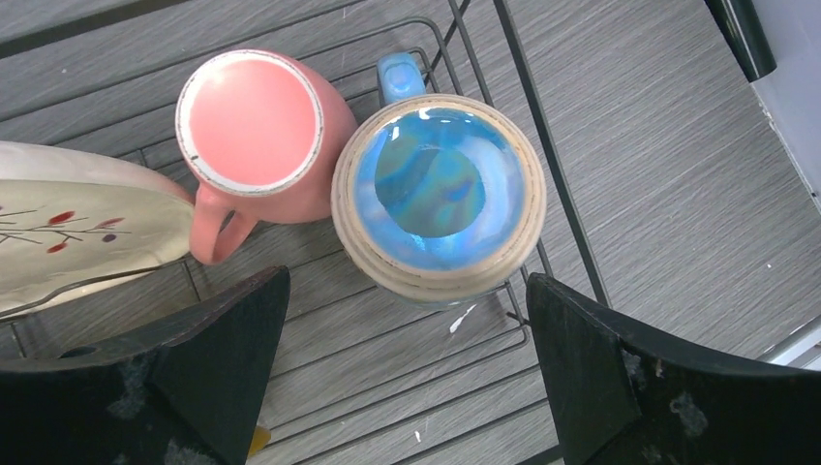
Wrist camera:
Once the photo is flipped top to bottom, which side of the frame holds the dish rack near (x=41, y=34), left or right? left
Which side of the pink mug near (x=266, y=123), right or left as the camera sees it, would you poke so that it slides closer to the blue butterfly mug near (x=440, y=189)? left
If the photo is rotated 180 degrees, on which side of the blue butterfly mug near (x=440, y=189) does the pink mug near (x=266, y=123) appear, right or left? right
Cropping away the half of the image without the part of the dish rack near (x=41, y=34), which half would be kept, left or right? left
